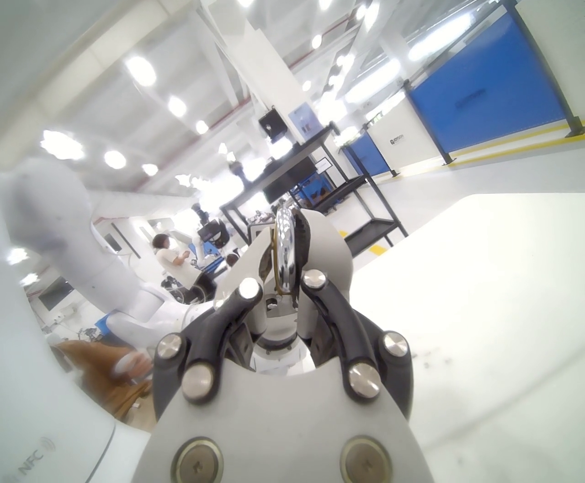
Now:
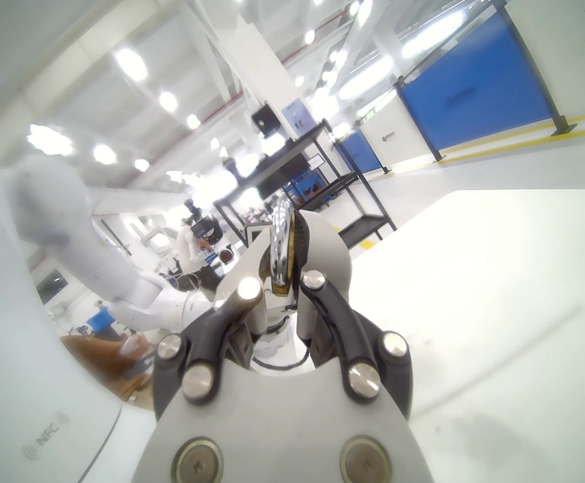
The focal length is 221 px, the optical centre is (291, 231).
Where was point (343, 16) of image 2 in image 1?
[350, 20]
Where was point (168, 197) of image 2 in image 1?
[176, 201]
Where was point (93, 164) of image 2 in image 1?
[103, 169]
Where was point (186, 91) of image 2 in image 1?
[195, 96]
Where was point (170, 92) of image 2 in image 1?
[179, 97]
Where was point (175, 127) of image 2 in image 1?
[184, 132]
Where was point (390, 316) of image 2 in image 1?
[404, 329]
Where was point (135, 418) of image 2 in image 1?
[129, 439]
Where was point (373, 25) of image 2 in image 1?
[380, 29]
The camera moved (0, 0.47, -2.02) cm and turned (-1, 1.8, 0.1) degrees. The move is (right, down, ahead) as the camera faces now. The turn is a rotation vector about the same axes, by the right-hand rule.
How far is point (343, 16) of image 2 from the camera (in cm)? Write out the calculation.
Match in image 1: (350, 20)
Lens distortion: too large to triangulate
Estimated depth ≈ 427.5 cm
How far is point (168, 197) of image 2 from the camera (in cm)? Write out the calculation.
Match in image 1: (176, 201)
Lens distortion: small
With the camera's turn undone = (176, 201) rotated by (1, -1.8, -0.1) degrees = (167, 197)
Disparity in x = 167 - 168 = -1 px, too small to triangulate
Estimated depth ≈ 594.6 cm
